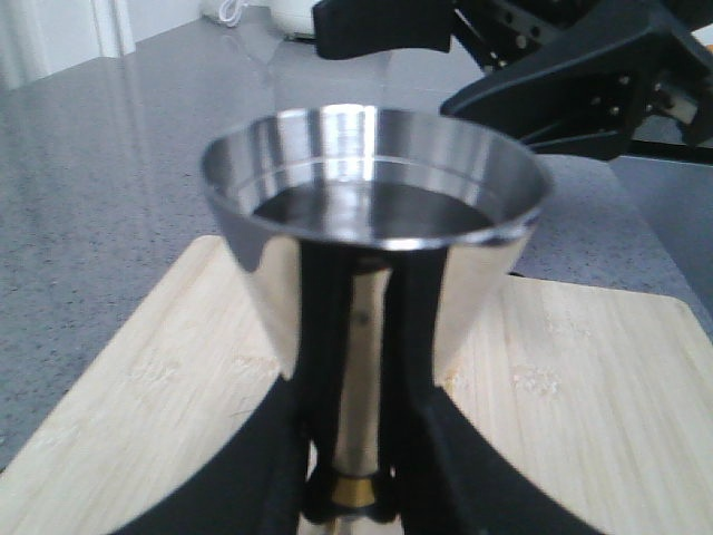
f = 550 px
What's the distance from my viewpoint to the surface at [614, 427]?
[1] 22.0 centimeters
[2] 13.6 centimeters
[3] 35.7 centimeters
[1]
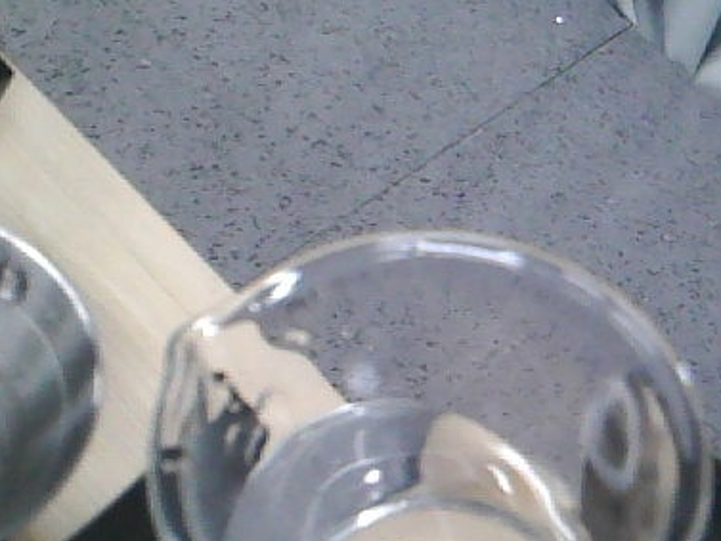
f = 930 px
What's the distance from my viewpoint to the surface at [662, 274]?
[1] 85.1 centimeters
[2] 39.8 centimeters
[2]
